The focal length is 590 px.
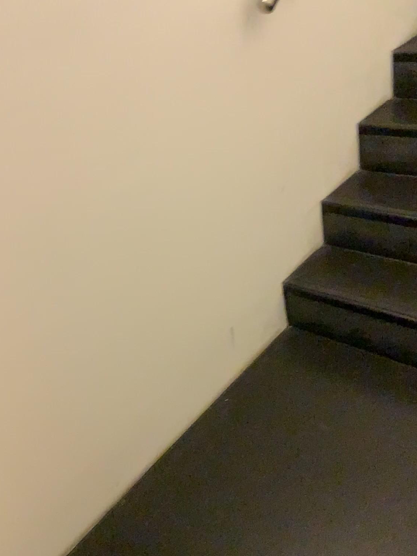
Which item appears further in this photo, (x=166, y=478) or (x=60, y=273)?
(x=166, y=478)

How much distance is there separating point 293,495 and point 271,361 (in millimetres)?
506

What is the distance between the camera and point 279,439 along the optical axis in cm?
163

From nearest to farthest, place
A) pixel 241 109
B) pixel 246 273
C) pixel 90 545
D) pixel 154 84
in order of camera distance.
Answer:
pixel 154 84
pixel 90 545
pixel 241 109
pixel 246 273

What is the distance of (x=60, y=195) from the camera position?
3.89 ft

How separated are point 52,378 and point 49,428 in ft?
0.39

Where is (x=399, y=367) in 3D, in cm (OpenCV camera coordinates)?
(57, 27, 178)

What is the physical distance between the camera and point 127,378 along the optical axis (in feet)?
4.84

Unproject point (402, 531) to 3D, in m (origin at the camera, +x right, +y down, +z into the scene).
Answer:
(0.44, 0.57, 1.35)

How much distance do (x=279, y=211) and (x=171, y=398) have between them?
66 centimetres

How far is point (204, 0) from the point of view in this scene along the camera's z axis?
137 centimetres

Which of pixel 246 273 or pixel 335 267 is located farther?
pixel 335 267

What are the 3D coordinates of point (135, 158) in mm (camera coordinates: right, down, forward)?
(-164, -267, 1322)

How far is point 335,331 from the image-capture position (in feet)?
6.22

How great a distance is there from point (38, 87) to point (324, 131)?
1098mm

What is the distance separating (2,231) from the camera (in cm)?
110

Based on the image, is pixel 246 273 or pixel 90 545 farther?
pixel 246 273

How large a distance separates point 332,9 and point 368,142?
1.63ft

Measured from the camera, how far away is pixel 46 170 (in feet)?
3.76

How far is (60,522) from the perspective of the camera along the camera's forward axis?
1.41 m

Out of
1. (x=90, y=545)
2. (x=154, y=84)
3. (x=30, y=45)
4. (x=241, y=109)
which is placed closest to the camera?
(x=30, y=45)

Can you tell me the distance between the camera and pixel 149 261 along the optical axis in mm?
1438

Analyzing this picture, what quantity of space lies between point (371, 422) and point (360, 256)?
1.96 ft
